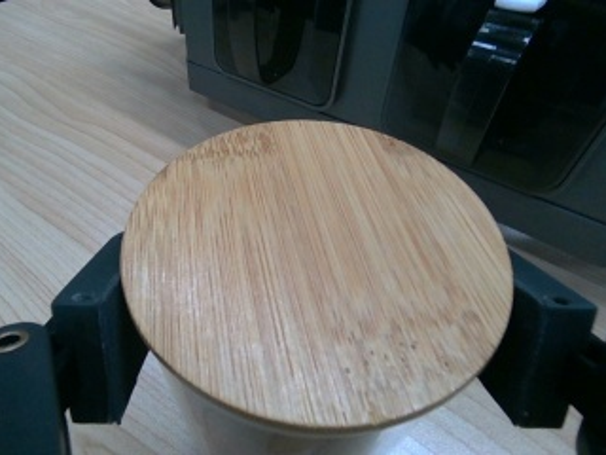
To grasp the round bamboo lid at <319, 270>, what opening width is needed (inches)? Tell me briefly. The width of the round bamboo lid at <319, 270> is 2.1 inches.
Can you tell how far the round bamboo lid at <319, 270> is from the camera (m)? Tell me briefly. The distance from the camera to the round bamboo lid at <319, 270> is 0.058 metres.
